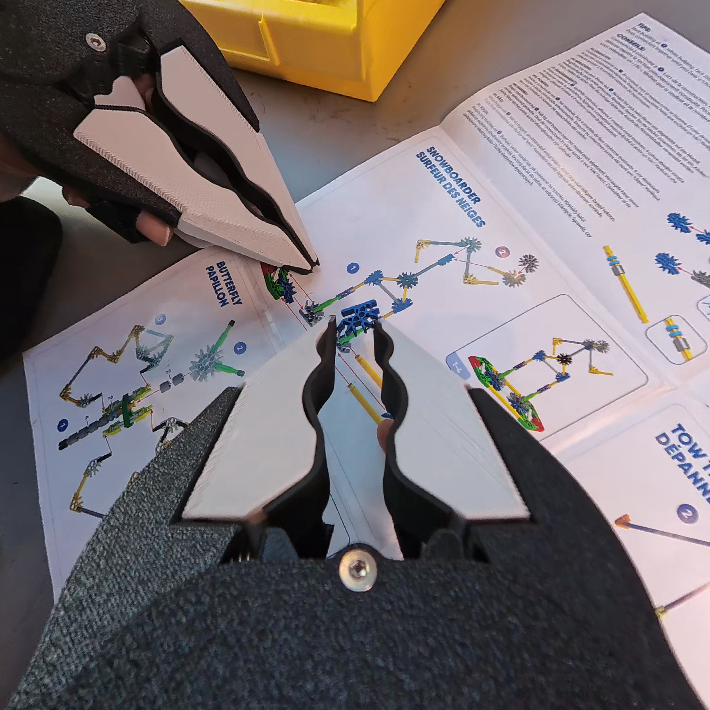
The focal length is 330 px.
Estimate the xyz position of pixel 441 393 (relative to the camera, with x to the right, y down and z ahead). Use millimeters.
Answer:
(25, 11, 94)

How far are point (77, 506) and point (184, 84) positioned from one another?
20.3 cm

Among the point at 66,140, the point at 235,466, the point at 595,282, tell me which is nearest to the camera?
the point at 235,466

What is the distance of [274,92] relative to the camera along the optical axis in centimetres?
23.9

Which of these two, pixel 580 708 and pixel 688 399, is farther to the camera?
pixel 688 399

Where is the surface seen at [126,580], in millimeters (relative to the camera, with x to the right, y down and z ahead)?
(-37, 37, 54)

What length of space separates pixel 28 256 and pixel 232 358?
0.511ft

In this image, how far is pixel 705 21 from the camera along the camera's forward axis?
7.54 inches

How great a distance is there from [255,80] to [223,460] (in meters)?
0.288

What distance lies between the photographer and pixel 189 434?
0.265 ft

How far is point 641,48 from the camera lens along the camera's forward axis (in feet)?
0.635

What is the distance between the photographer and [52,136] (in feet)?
0.381

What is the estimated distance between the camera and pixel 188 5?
203 millimetres

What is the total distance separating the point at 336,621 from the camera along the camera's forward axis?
46 mm

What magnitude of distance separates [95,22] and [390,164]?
5.47 inches

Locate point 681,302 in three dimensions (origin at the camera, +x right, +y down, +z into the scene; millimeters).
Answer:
(146, -23, 146)

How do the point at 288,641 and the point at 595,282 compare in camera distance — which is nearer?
the point at 288,641

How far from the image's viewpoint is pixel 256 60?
210 millimetres

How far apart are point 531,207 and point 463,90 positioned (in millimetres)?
98

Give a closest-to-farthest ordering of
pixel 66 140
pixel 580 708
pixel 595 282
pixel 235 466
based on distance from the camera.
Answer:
pixel 580 708
pixel 235 466
pixel 66 140
pixel 595 282

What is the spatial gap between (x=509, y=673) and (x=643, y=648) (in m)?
0.022

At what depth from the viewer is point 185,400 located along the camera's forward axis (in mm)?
175

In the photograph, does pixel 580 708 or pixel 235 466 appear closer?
pixel 580 708
